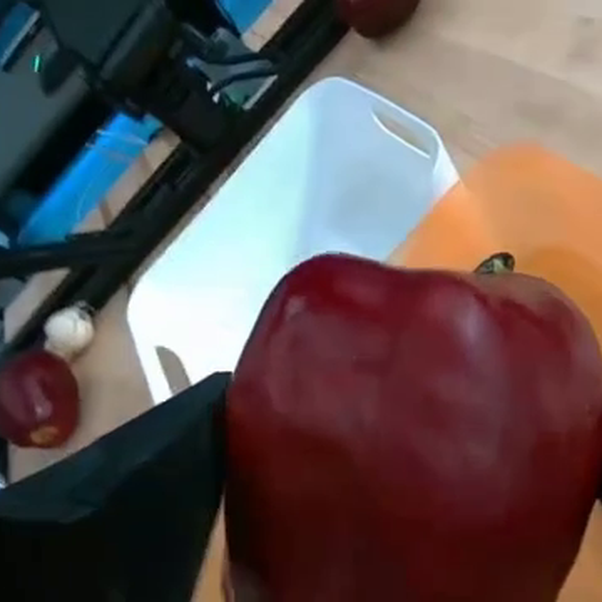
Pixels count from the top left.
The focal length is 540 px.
| fingertip-to-dark red apple at pixel [35, 402] lateral offset | Left 0.281 m. |
| TCP vertical move in camera frame for the dark red apple at pixel [35, 402] | Down. |
| end effector to the dark red apple at pixel [35, 402] axial | 0.287 m. |
